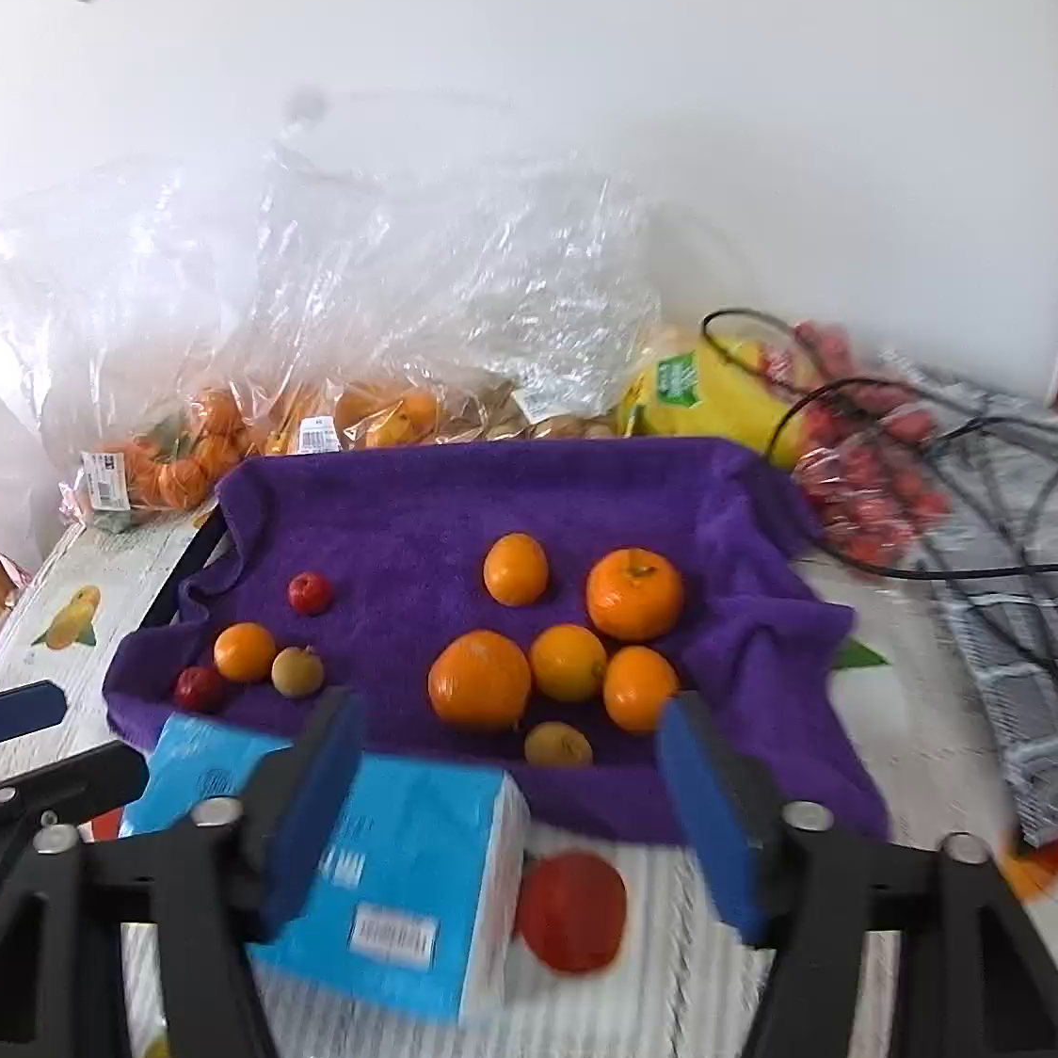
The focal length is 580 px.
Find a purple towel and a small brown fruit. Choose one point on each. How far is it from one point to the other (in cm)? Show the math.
Purple towel: at (406, 514), depth: about 36.7 cm
Small brown fruit: at (559, 744), depth: about 21.9 cm
Difference across the image: about 13.1 cm
Depth difference = 36.7 - 21.9 = 14.8 cm
Distance = sqrt(difference across the image^2 + depth difference^2) = sqrt(13.1^2 + 14.8^2) = 19.8 cm
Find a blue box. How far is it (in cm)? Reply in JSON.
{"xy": [406, 891], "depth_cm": 15.4}
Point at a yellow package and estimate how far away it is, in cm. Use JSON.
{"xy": [717, 402], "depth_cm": 33.2}
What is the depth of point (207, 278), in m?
0.333
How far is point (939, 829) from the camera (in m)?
0.173
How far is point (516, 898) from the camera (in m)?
0.194
